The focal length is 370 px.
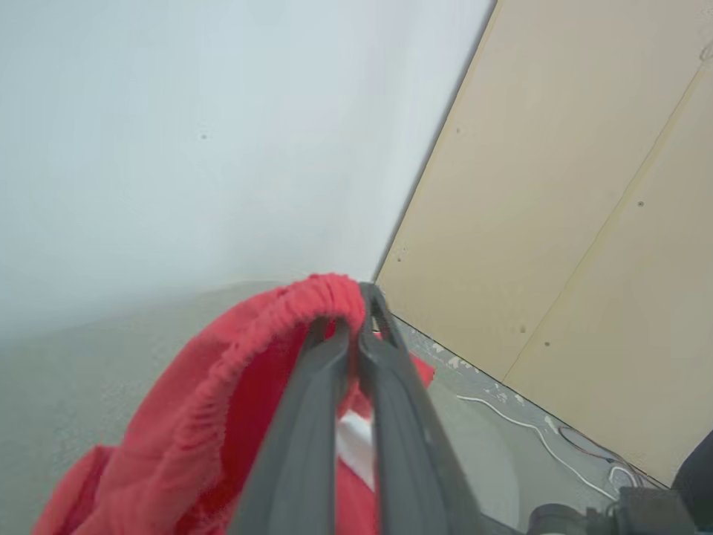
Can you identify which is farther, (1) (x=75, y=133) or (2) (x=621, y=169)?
(2) (x=621, y=169)

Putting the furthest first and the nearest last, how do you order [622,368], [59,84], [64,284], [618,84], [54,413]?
[622,368] → [618,84] → [64,284] → [59,84] → [54,413]

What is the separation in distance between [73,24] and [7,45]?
2.74 inches

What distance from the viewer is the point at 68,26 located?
1.169 feet

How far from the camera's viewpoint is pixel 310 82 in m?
0.682

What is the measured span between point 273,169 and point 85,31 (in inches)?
14.85

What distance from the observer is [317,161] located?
0.807 metres

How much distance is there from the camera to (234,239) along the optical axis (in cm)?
72.4

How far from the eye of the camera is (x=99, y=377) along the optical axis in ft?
1.146

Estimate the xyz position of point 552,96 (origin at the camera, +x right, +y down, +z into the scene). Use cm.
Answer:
(47.5, -41.4, 87.4)

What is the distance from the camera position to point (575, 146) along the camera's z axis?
0.875 m

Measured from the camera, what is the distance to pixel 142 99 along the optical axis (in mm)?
457

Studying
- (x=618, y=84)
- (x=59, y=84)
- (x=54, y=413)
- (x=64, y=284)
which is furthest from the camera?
(x=618, y=84)

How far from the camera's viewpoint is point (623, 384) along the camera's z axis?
0.944 meters

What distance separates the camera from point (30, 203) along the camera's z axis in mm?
406

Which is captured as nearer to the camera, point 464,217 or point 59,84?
point 59,84

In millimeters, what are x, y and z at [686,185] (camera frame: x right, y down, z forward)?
(720, -179, 789)

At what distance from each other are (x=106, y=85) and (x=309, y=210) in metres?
0.501

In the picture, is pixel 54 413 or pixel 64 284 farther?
pixel 64 284

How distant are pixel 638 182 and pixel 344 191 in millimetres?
682

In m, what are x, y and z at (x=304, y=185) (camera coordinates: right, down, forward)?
(-0.115, -0.188, 0.813)

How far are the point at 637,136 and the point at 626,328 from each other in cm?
45.6

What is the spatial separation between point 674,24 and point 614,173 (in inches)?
12.63
